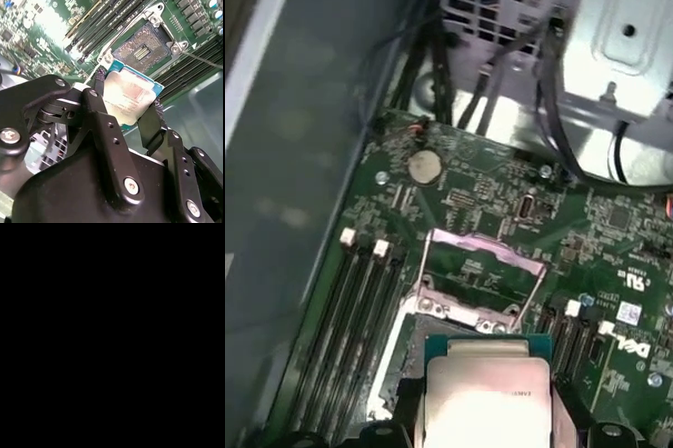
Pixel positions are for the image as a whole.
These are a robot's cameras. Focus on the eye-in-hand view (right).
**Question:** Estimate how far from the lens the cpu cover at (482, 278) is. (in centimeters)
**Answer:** 26.7 centimeters

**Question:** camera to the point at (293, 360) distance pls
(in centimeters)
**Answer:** 26.7 centimeters

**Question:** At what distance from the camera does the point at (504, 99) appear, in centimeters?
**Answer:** 29.0 centimeters

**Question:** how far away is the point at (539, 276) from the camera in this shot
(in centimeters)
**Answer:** 25.5 centimeters

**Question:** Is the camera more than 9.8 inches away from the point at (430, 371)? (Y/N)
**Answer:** N

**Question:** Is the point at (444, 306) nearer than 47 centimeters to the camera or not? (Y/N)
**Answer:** Y

